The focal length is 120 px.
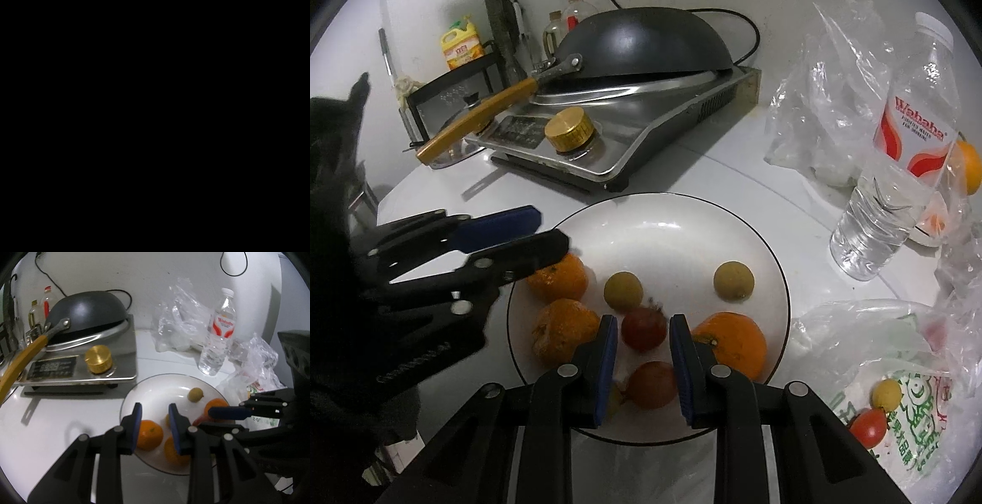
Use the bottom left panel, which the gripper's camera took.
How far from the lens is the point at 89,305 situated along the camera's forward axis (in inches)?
8.82

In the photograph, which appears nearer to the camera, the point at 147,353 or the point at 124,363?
the point at 124,363

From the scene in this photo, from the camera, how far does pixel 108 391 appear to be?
0.221 m

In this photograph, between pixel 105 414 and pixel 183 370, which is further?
pixel 183 370

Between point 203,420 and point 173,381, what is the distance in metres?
0.103

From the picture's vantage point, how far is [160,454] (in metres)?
0.124

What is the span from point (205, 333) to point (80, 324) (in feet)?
1.012

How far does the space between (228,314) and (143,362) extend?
0.797 feet

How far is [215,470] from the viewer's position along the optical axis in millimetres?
113

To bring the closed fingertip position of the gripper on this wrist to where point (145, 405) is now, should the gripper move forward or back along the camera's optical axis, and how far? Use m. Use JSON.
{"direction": "forward", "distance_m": 0.060}

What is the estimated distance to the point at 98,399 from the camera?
0.670 ft

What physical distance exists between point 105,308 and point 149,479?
36.3 cm

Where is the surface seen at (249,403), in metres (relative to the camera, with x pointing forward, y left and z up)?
(0.110, -0.118, -0.033)

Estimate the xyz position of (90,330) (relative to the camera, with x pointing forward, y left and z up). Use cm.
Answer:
(23.0, 14.6, 10.8)

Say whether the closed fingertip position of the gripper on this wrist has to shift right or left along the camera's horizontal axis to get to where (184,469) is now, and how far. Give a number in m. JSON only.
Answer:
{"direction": "right", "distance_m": 0.035}

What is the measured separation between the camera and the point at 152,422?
0.138 meters

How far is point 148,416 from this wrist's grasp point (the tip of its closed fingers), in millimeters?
55

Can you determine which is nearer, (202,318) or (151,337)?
(202,318)

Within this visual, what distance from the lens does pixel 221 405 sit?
0.507ft

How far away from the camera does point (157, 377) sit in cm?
21.8

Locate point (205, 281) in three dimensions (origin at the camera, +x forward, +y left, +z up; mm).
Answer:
(405, -258, 476)

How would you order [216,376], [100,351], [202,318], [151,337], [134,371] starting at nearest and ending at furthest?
[100,351]
[134,371]
[202,318]
[216,376]
[151,337]

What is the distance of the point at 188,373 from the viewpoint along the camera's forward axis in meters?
0.291

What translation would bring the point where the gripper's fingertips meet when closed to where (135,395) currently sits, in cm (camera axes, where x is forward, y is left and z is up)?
(5.5, 2.9, 0.5)

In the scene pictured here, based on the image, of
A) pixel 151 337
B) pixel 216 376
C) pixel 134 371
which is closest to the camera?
pixel 134 371

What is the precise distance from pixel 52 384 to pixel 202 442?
212 millimetres

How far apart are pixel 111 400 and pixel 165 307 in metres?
0.294
